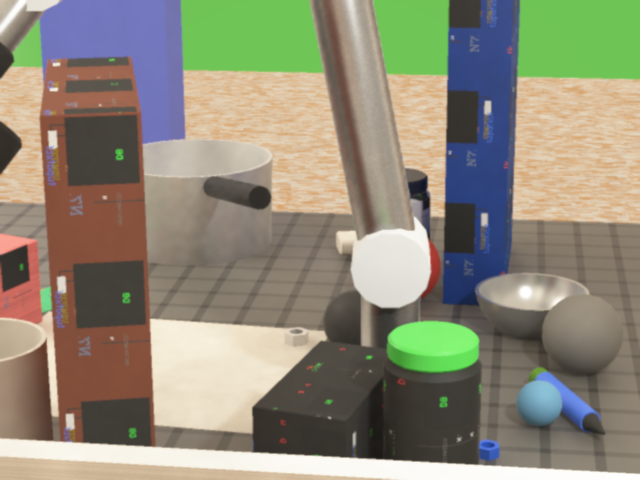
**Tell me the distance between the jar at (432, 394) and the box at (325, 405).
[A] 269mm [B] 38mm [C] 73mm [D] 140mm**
C

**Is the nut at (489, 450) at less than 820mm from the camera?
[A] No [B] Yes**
A

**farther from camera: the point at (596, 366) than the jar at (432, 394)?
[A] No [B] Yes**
B

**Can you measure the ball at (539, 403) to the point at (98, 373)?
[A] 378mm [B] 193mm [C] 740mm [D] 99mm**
A

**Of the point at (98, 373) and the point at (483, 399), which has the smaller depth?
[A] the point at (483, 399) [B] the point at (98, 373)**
B

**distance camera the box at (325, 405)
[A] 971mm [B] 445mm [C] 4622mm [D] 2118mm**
A

